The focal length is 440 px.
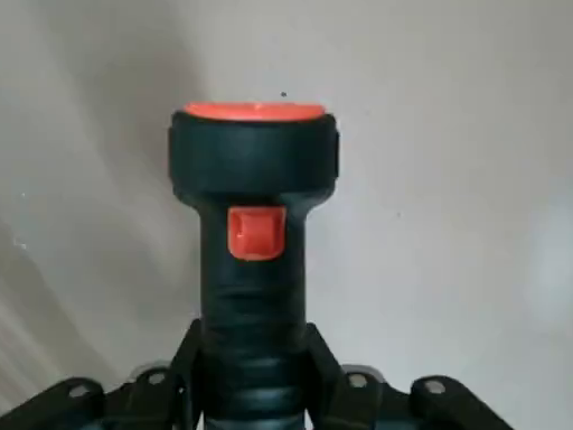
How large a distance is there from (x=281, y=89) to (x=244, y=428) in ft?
0.705

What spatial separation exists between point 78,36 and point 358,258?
25.9 centimetres

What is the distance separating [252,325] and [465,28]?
0.253 metres

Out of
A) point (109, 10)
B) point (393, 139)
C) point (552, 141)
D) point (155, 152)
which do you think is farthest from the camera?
point (552, 141)

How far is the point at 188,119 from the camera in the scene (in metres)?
0.108

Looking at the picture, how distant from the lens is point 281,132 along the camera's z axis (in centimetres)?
10.6

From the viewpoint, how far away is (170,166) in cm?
11.5

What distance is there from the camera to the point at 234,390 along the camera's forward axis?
0.120 m

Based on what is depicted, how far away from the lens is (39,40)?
246 mm

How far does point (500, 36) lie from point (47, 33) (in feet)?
0.931

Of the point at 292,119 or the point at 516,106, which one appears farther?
the point at 516,106

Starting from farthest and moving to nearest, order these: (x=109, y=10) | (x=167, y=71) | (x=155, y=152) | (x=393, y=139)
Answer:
(x=393, y=139), (x=155, y=152), (x=167, y=71), (x=109, y=10)

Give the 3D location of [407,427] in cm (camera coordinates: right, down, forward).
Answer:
(2.7, 4.7, 9.8)

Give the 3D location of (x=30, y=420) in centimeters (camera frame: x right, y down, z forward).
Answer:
(-5.4, 4.3, 9.2)

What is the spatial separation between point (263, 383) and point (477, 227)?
11.87 inches

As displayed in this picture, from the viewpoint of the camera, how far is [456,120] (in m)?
0.312

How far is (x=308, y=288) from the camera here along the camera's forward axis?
37.6 cm

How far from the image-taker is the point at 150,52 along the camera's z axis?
258 mm

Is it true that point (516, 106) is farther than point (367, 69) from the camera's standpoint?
Yes

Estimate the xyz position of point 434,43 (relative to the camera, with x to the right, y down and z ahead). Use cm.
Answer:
(9.7, -11.3, 28.0)

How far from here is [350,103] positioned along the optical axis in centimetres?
29.4

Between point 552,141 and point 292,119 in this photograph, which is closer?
point 292,119

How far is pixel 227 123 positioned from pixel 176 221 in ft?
0.755
